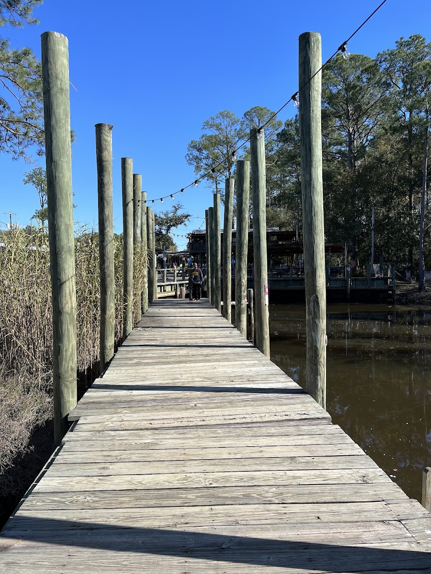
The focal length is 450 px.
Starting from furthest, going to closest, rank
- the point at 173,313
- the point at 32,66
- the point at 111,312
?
the point at 173,313 → the point at 32,66 → the point at 111,312

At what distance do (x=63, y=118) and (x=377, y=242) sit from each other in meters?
33.3

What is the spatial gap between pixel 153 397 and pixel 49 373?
7.64 ft

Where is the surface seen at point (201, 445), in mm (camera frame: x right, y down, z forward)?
(-90, 1046, 3004)

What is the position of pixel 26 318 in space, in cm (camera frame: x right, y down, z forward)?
(-253, 42, 607)

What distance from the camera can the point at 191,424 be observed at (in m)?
3.39

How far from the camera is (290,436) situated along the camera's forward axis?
3.14 m

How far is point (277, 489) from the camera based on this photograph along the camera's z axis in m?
2.41

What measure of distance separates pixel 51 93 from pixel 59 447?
272 cm

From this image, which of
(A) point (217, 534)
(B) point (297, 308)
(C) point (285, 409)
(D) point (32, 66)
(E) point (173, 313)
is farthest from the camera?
(B) point (297, 308)

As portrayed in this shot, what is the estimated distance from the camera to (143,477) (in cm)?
255

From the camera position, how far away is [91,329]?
7.14 metres

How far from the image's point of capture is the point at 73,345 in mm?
3809

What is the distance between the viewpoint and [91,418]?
3586 millimetres

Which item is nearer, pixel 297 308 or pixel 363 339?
pixel 363 339

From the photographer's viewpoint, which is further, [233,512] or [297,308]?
[297,308]

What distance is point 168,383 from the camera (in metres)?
4.59

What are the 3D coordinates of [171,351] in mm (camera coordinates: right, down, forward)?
(-612, 907, 6348)

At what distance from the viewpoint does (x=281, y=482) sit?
8.11ft

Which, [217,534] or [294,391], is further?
[294,391]

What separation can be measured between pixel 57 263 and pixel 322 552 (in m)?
2.82

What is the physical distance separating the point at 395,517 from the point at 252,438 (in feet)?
3.82

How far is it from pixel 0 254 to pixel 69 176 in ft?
10.7
